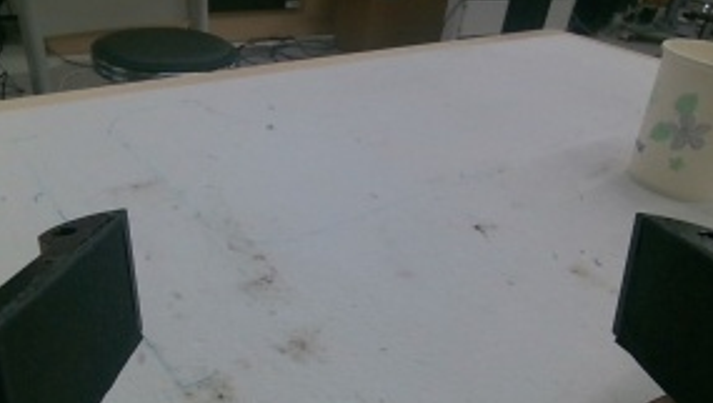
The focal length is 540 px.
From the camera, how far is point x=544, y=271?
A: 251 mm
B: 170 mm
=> A
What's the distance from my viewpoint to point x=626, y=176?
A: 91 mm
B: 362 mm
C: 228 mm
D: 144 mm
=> B
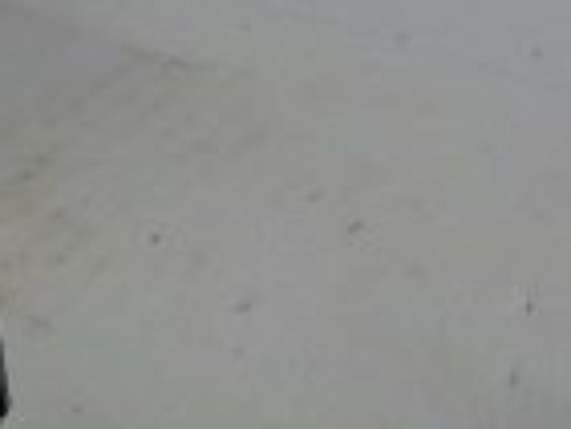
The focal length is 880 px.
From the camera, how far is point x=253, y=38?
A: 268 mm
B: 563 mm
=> A
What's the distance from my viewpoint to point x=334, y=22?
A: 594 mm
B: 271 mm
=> B
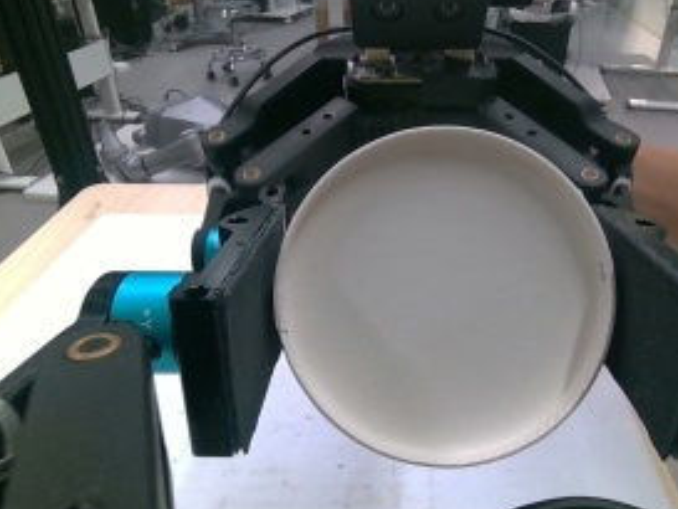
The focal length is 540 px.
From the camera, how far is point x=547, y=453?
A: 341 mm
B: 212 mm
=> A
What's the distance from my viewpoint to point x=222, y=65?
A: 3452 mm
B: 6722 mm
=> A
